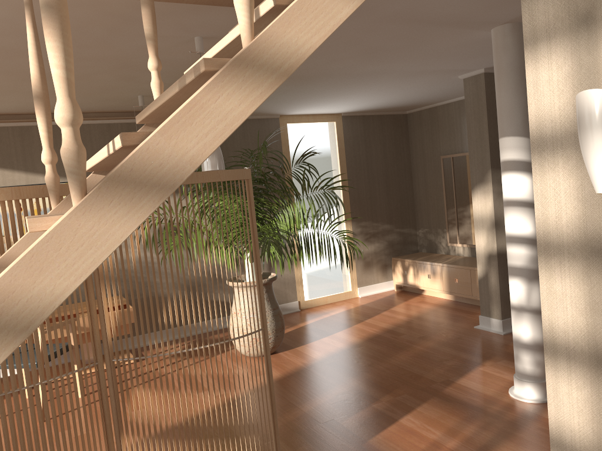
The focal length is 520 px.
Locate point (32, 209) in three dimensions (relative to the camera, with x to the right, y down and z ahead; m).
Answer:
(-1.06, -0.06, 2.05)

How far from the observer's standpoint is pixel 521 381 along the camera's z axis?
3415 mm

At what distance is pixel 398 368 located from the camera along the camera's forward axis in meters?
4.18

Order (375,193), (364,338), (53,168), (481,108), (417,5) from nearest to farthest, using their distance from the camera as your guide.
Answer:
1. (53,168)
2. (417,5)
3. (481,108)
4. (364,338)
5. (375,193)

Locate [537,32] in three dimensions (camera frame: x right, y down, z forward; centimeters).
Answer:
(74, -60, 162)

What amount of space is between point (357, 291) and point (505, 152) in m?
3.83

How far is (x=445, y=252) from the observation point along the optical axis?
6860 millimetres

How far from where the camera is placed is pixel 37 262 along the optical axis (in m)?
1.03

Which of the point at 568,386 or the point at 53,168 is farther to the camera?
the point at 53,168

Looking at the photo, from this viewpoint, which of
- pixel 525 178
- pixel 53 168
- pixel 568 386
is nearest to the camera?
pixel 568 386

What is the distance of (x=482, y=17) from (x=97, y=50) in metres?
2.31

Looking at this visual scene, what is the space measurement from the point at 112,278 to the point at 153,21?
1070mm

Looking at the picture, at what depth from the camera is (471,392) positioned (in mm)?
3598

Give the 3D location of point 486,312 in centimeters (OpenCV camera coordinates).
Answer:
(176, 83, 495)

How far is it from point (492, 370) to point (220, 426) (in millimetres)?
2058

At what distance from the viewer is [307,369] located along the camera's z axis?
14.3 ft

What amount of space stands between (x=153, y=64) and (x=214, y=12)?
2.76 feet

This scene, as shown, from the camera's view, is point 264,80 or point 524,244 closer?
point 264,80

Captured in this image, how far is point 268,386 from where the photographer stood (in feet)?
8.37

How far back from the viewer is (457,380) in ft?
12.5

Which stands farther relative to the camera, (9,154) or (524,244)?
(9,154)

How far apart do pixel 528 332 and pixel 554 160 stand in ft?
6.78

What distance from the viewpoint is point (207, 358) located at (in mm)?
4929
